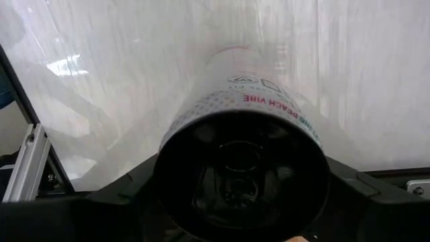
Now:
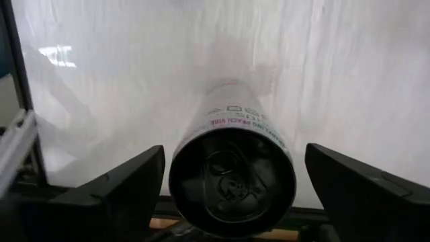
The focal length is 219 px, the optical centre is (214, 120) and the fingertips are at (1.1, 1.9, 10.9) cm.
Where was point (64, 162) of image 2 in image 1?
[84, 168]
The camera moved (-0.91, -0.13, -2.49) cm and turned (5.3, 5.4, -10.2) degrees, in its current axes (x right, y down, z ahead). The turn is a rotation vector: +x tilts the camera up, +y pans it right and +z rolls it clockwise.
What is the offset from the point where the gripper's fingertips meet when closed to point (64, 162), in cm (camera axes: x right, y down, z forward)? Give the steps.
In image 1: (84, 168)
Lens distortion: small
Without the rotation = (84, 168) rotated by (-5.3, -5.4, 10.2) degrees = (42, 165)
Disparity in x = 42 - 64 = -22 px
Pixels from centre = 42 - 214 = -172 px
Depth = (focal length · move right - pixels from centre · move ahead) / disparity = (219 · (-0.91) - (-172) · (-2.49)) / (-22) = (-199.29 - 428.28) / (-22) = -627.57 / (-22) = 28.5 cm
Right of the camera ≈ -19.7 cm
Down from the camera ≈ 5.6 cm
Offset = (right, down, depth) - fingertips = (-19.7, 5.6, 28.5) - (1.1, 1.9, 10.9) = (-20.8, 3.7, 17.6) cm
Between the fingers? no
